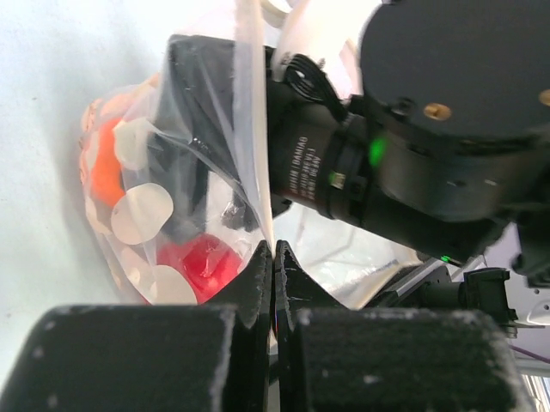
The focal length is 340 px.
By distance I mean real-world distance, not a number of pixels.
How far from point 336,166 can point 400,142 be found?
0.051 m

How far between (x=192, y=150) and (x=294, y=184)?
0.051 meters

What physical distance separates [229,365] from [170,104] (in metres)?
0.138

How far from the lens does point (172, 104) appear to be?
15.2cm

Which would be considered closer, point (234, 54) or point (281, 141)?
point (234, 54)

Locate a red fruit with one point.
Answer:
(199, 263)

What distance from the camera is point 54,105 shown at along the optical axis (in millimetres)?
256

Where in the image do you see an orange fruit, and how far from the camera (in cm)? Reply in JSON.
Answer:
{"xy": [106, 165], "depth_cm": 21.1}

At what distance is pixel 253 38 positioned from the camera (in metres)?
0.132

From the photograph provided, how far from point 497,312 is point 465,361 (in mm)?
489

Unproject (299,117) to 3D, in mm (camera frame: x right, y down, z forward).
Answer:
(13, -41, 159)

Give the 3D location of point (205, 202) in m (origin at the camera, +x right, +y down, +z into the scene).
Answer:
(-0.032, -0.001, 0.165)

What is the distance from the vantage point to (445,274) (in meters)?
0.570

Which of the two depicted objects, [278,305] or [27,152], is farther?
[27,152]

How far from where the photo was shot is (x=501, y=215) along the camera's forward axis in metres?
0.121

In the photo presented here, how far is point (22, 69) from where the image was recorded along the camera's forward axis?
0.248m

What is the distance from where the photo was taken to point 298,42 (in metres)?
0.154

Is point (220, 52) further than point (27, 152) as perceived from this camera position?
No

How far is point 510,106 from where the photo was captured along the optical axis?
0.085m
